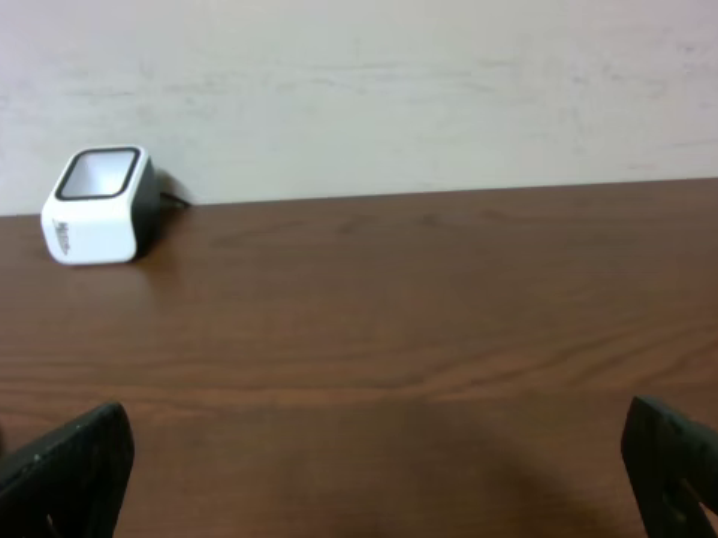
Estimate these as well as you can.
Where along the depth axis is the spot at pixel column 283, row 280, counting from the camera? Reply in plain English.
Answer:
The depth at the spot at pixel column 283, row 280 is 0.444 meters.
Depth to the spot at pixel column 307, row 393, please. Reply in plain English.
Answer:
Seen from the camera, the spot at pixel column 307, row 393 lies at a depth of 0.323 meters.
What is the Euclidean distance between the spot at pixel column 307, row 393 and the spot at pixel column 497, row 172? Reply in plain English.
Answer:
As the crow flies, the spot at pixel column 307, row 393 to the spot at pixel column 497, row 172 is 0.385 meters.
What is the depth value of the spot at pixel column 26, row 435? Reply in plain English.
Answer:
The depth at the spot at pixel column 26, row 435 is 0.307 meters.
Along the viewing direction, how far away is the spot at pixel column 452, row 313? Reply in plain English.
Answer:
The depth of the spot at pixel column 452, row 313 is 0.388 meters.
